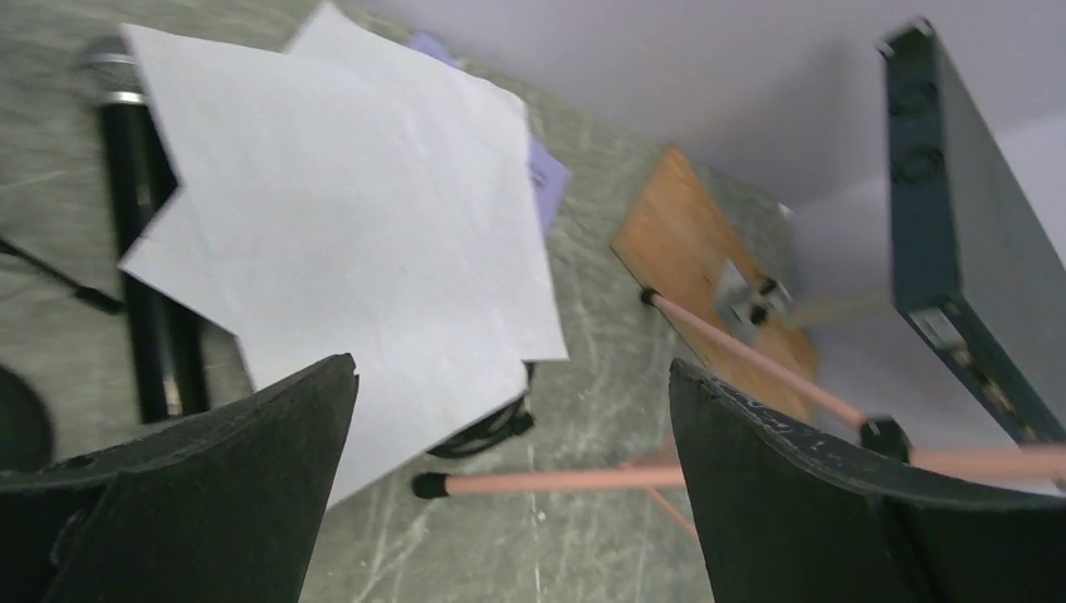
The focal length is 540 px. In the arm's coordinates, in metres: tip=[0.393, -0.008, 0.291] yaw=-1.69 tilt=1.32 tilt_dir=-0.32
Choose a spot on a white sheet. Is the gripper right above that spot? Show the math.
White sheet: pixel (319, 200)
Where the gripper would land: (259, 447)
Error right in the picture ≈ -0.001 m
Error up in the picture ≈ 0.163 m
Picture right, in the arm's axes = (cos(yaw), sin(yaw)) = (cos(-1.69), sin(-1.69)) = (-0.119, -0.993)
Picture up, in the arm's axes = (-sin(yaw), cos(yaw)) = (0.993, -0.119)
Move = error right × picture right + error up × picture up = -0.001 × (-0.119, -0.993) + 0.163 × (0.993, -0.119) = (0.162, -0.018) m
Target = tip + move = (0.393, -0.008) + (0.162, -0.018) = (0.555, -0.026) m
Distance to move = √(0.162² + (-0.018)²) = 0.163 m
Lined up (within 0.02 m)? 0.163 ≥ 0.02, so no
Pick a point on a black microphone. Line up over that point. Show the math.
Black microphone: pixel (165, 325)
Where the gripper would land: (259, 447)
Error right in the picture ≈ -0.070 m
Error up in the picture ≈ 0.060 m
Picture right, in the arm's axes = (cos(yaw), sin(yaw)) = (cos(-1.69), sin(-1.69)) = (-0.119, -0.993)
Picture up, in the arm's axes = (-sin(yaw), cos(yaw)) = (0.993, -0.119)
Move = error right × picture right + error up × picture up = -0.070 × (-0.119, -0.993) + 0.060 × (0.993, -0.119) = (0.068, 0.062) m
Target = tip + move = (0.393, -0.008) + (0.068, 0.062) = (0.461, 0.054) m
Distance to move = √(0.068² + 0.062²) = 0.092 m
Lined up to begin with (within 0.02 m)? 0.092 ≥ 0.02, so no
